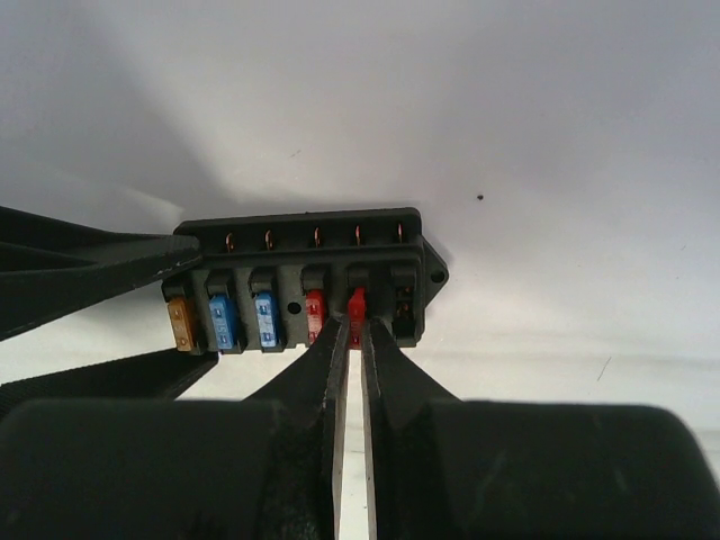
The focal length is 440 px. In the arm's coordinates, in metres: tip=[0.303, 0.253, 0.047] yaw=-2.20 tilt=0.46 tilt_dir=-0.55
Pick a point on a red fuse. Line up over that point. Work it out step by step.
Red fuse: at (356, 306)
Where the gripper would land: (349, 306)
Offset right in the picture ≈ 0.004 m
Offset up in the picture ≈ 0.007 m
Picture right, in the arm's axes = (cos(yaw), sin(yaw)) = (cos(-2.20), sin(-2.20)) = (-0.589, -0.808)
Picture up, in the arm's axes = (-sin(yaw), cos(yaw)) = (0.808, -0.589)
Move = offset right · picture right + offset up · picture up = 0.004 · (-0.589, -0.808) + 0.007 · (0.808, -0.589) = (0.003, -0.007) m
New position = tip + move = (0.303, 0.253) + (0.003, -0.007) = (0.306, 0.246) m
Length of the move = √(0.003² + (-0.007)²) = 0.008 m
Already lined up (within 0.02 m)? 0.008 < 0.02, so yes
